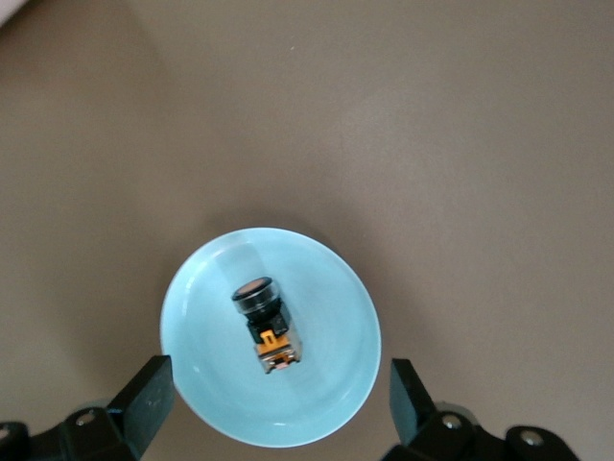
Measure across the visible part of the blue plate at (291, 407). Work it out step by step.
True span ≈ 17.9 cm
Edges: (161, 338), (380, 338)
Span in pixels = 380 - 161 = 219 px
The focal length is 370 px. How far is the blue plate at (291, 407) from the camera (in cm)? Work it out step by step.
Depth = focal length · true span / span in pixels = 370 · 17.9 / 219 = 30.2 cm
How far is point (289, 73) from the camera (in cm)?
30.7
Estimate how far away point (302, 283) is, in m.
0.31
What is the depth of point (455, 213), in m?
0.30
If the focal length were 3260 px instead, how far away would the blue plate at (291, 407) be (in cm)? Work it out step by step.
Depth = focal length · true span / span in pixels = 3260 · 17.9 / 219 = 266.5 cm
